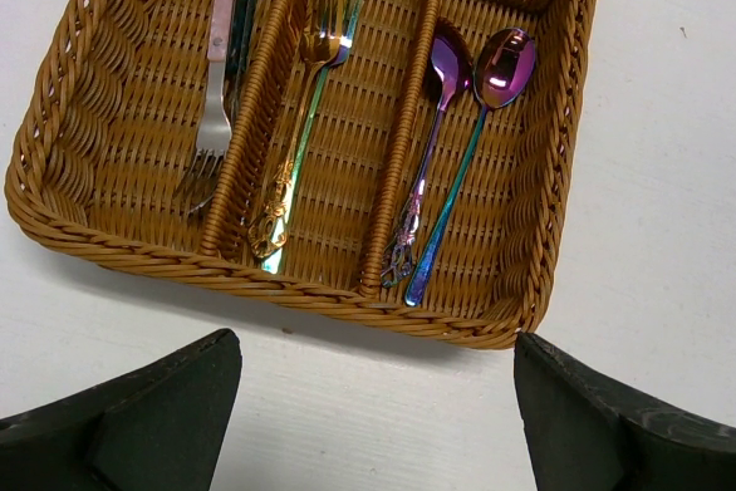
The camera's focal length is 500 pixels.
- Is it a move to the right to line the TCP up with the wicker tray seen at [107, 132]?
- no
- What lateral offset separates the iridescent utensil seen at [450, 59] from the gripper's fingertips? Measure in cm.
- Should be 4.3 centimeters right.
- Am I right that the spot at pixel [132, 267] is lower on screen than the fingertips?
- No.
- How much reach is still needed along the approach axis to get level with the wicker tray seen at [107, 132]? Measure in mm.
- Around 181 millimeters to go.
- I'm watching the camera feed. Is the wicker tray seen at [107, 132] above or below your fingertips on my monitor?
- The wicker tray seen at [107, 132] appears above the fingertips in the picture.
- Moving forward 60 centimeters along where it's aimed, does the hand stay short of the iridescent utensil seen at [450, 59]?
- no
